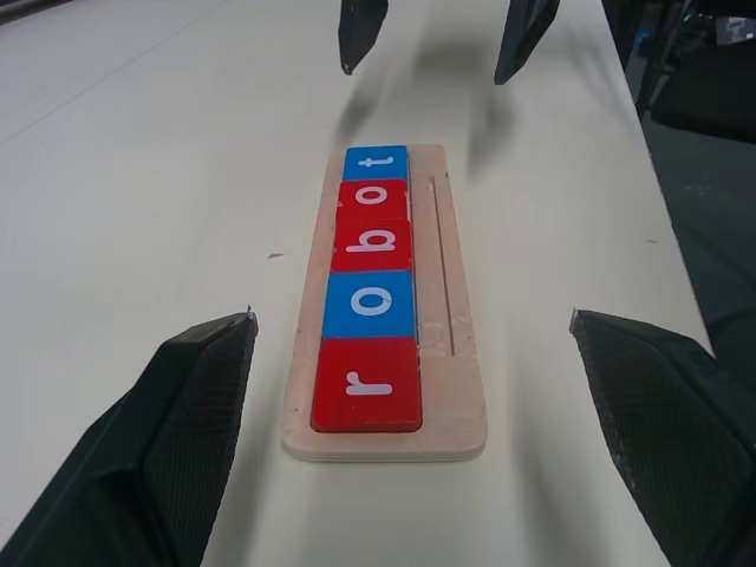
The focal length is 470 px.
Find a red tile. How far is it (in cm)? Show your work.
Pixel: (369, 377)
Edge pixels: (315, 385), (419, 385)
Apparent size = 419 - 315 = 104 px
True size ≈ 2.8 cm
Depth = focal length × true size / apparent size = 470 × 2.8 / 104 = 12.7 cm
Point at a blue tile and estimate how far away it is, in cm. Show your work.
Pixel: (369, 304)
Edge pixels: (327, 305), (414, 303)
Apparent size = √((414 - 327)² + (305 - 303)²) = 87 px
True size ≈ 2.7 cm
Depth = focal length × true size / apparent size = 470 × 2.7 / 87 = 14.6 cm
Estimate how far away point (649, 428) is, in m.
0.07
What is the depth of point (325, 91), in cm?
28.9
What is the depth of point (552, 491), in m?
0.12
